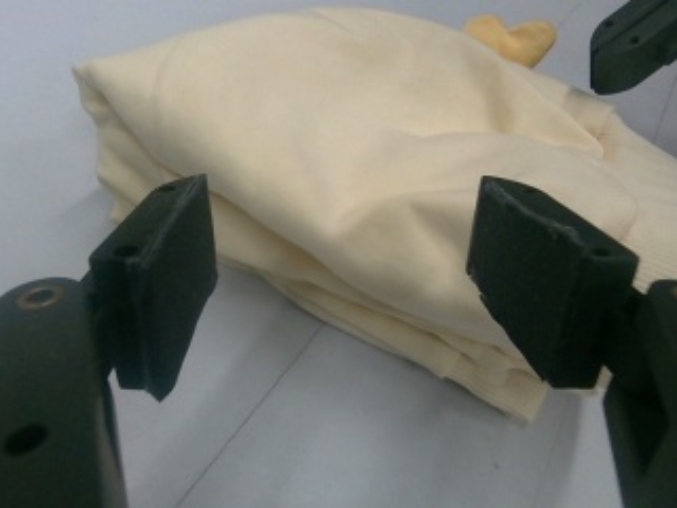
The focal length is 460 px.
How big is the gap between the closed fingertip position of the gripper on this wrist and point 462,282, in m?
0.041

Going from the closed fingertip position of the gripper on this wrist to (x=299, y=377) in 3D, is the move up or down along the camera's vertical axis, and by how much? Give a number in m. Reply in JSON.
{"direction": "down", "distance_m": 0.048}

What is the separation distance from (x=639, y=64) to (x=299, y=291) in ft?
0.492

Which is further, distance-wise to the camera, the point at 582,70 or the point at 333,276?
the point at 582,70

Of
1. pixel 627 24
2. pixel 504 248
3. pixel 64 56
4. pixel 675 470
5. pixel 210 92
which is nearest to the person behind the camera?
pixel 675 470

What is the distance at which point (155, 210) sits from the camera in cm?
8.9

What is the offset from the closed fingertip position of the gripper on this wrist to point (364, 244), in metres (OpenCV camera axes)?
(0.009, 0.002, 0.017)

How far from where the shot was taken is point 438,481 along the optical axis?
0.153 metres

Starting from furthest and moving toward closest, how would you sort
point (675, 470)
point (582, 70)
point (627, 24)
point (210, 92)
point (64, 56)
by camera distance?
point (582, 70), point (64, 56), point (627, 24), point (210, 92), point (675, 470)

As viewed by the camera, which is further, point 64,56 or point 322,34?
point 64,56

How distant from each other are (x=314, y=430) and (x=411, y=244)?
0.071 meters

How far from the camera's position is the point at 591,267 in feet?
0.253

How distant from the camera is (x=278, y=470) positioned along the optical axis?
0.464ft

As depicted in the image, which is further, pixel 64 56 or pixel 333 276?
pixel 64 56

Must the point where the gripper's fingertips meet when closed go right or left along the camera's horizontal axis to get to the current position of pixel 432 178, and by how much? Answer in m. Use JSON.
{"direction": "right", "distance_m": 0.030}

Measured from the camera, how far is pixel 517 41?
21.5 centimetres

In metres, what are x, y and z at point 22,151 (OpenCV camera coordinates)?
(-0.129, -0.042, 0.178)

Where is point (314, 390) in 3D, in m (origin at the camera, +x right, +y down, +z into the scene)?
(-0.009, 0.047, 0.159)

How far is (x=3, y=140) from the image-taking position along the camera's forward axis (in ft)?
0.585

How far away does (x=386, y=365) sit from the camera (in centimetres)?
17.1

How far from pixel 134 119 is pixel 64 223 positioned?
53mm

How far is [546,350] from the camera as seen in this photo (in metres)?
0.086

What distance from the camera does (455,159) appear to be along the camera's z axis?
0.149 m

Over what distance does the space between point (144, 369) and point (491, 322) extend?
0.090 meters

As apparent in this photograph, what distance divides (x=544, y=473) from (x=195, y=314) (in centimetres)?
13.9

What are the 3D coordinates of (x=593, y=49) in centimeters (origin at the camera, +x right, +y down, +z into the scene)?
(9.6, -7.8, 17.9)

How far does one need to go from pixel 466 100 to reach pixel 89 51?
0.181 meters
